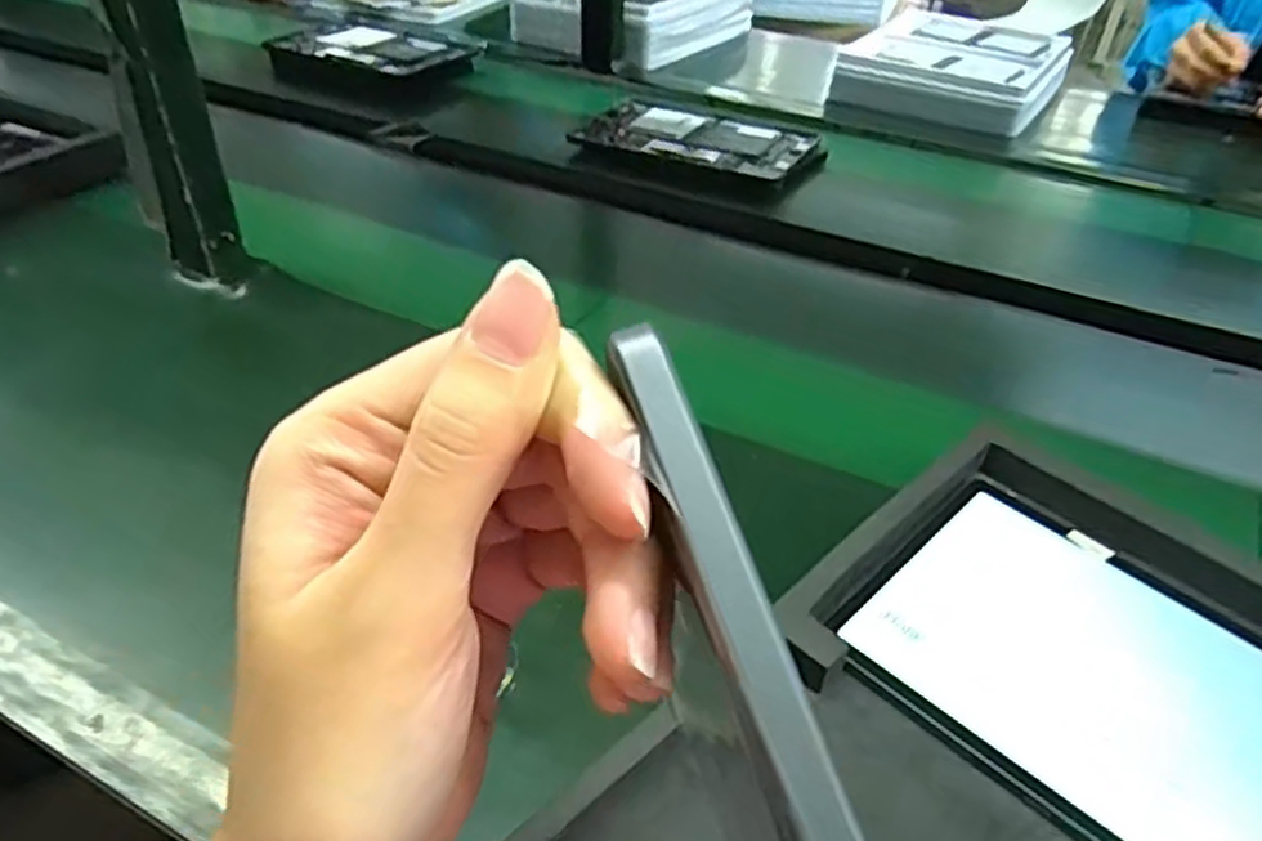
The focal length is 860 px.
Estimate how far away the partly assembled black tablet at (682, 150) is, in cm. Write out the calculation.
Edge pixels: (586, 124), (816, 164)
Physical size ≈ 27.6 cm
Size in pixels = sqrt((816 - 586)^2 + (164 - 124)^2) = 233 px
Distance = focal length * physical size / size in pixels = 860 * 27.6 / 233 = 101.9 cm
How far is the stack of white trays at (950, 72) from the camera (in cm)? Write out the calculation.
Edge pixels: (838, 51), (1056, 91)
Physical size ≈ 31.9 cm
Size in pixels = sqrt((1056 - 838)^2 + (91 - 51)^2) = 222 px
Distance = focal length * physical size / size in pixels = 860 * 31.9 / 222 = 123.6 cm
